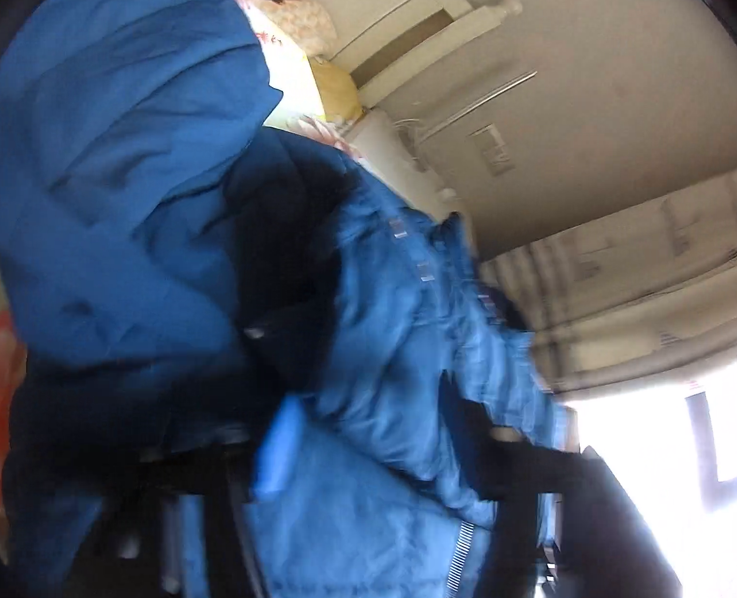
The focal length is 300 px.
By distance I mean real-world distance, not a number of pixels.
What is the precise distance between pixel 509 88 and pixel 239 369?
0.972 m

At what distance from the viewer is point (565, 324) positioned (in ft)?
2.251

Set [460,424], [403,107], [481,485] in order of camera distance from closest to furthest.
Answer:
[481,485] → [460,424] → [403,107]

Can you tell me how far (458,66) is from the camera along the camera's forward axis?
64.8 centimetres

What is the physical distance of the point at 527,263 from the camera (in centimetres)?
80.0

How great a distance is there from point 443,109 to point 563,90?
16.00 inches

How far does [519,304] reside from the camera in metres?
0.828

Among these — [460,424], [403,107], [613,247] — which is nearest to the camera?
[460,424]

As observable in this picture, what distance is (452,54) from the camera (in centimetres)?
61.9

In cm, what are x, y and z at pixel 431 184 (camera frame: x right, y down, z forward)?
(18.5, -33.7, 82.3)

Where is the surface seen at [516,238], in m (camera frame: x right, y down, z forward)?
(0.578, -0.241, 1.055)

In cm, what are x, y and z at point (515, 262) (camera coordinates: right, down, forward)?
(44.3, -11.3, 82.6)

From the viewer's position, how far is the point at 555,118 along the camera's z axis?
0.676m

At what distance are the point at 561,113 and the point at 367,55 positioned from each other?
0.617 metres

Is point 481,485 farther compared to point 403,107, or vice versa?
point 403,107

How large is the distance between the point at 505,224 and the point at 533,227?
0.117 meters

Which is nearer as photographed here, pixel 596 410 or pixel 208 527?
pixel 208 527

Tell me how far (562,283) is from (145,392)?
94.3 cm

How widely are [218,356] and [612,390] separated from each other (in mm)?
699

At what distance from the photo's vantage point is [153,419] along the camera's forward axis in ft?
0.247

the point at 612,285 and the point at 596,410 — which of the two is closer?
the point at 596,410

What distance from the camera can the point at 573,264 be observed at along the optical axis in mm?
724

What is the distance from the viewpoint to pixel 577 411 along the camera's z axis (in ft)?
1.826
